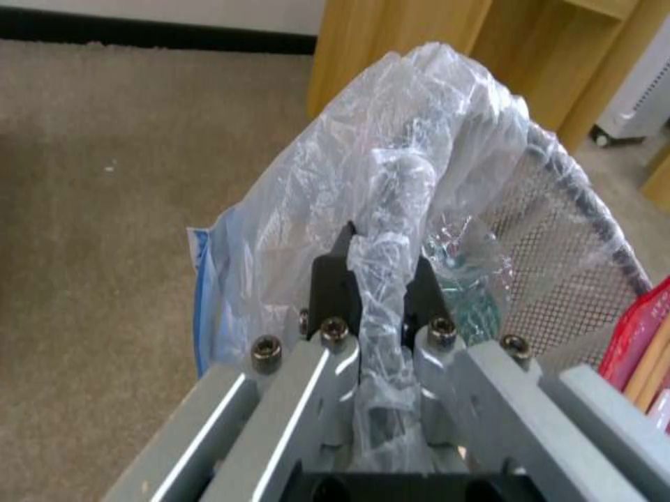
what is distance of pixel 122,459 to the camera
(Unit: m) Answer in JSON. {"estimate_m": 0.373}
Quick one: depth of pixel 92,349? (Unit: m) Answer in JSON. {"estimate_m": 0.425}
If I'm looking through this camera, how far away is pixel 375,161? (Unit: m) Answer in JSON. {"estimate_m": 0.111}
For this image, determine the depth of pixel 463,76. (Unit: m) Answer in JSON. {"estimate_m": 0.138}
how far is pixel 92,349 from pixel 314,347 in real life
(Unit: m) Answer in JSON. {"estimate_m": 0.462}
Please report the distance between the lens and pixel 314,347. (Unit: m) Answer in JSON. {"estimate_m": 0.083}
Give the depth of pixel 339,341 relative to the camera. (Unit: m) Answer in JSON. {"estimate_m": 0.088}
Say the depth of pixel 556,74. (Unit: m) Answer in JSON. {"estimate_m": 0.890}
